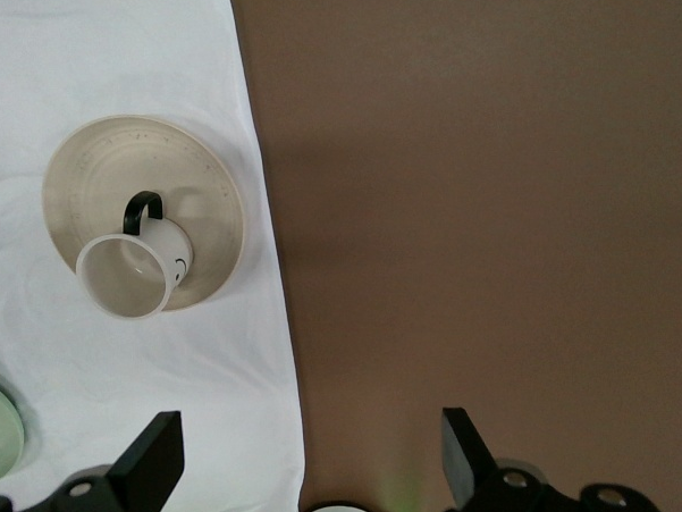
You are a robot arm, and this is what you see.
The plate @ (196,181) lies at roughly 48.9 cm from the camera.
From the lens, the mug @ (123,278) is about 51.9 cm away.
Measured from the camera, the point at (32,199) is 50.9 cm away.
Measured in 3D, the distance from the point at (28,478) to the mug @ (123,278) is 40.5 cm.
The point at (328,285) appears at a camera distance of 53.1 cm.
